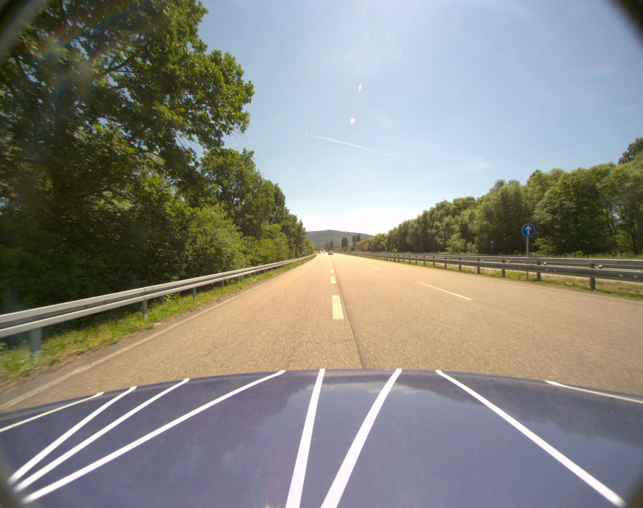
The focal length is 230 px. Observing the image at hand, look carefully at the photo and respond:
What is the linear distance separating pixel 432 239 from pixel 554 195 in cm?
2866

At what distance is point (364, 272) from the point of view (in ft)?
54.4

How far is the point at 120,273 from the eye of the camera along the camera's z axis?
7341mm

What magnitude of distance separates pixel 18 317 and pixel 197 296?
5.48 m

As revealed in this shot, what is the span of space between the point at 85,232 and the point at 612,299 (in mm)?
15379

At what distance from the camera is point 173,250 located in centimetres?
891

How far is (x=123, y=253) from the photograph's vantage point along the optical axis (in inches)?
325

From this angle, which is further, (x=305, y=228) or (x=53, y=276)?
(x=305, y=228)

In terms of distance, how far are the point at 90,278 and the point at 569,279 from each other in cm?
1732

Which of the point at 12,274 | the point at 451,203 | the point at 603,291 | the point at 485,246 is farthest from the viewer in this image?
the point at 451,203

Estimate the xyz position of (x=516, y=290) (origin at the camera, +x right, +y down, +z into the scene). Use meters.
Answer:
(7.24, 1.25, 8.46)

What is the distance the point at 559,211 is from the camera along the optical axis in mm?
30121

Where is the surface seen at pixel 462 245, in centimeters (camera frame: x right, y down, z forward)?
(2908, -228, 4708)

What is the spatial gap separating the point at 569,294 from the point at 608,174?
41.4m

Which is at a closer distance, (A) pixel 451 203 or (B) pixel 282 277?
(B) pixel 282 277

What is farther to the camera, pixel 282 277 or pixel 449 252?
pixel 449 252

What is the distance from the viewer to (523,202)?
3731cm

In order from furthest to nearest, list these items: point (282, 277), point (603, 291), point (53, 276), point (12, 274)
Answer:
point (282, 277) > point (603, 291) > point (53, 276) > point (12, 274)

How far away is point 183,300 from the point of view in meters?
9.41

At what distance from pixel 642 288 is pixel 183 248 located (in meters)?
16.2

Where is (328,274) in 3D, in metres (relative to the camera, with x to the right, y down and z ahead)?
(0.37, 1.29, 16.00)

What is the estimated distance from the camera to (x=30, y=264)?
5.05m

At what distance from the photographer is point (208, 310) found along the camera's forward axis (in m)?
6.83
